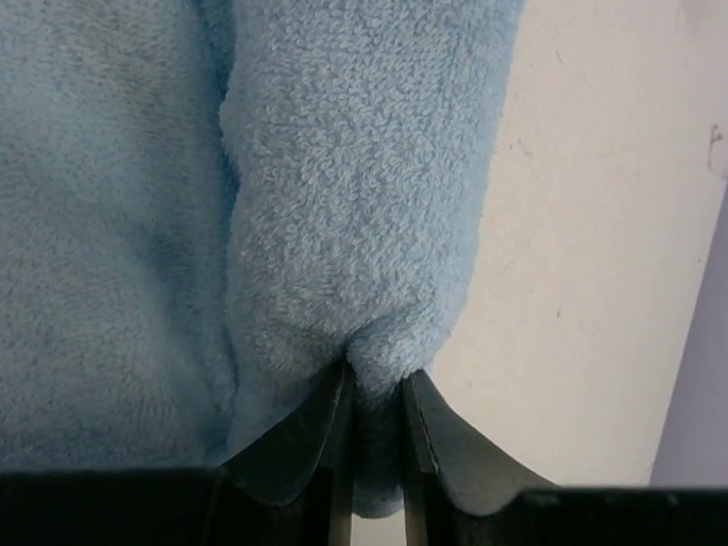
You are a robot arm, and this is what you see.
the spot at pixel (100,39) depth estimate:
13.6 cm.
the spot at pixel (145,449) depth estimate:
14.9 cm.
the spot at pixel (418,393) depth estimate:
11.7 cm.
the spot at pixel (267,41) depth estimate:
12.6 cm.
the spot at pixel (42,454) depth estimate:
13.3 cm.
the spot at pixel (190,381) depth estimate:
15.8 cm.
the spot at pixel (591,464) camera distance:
40.9 cm.
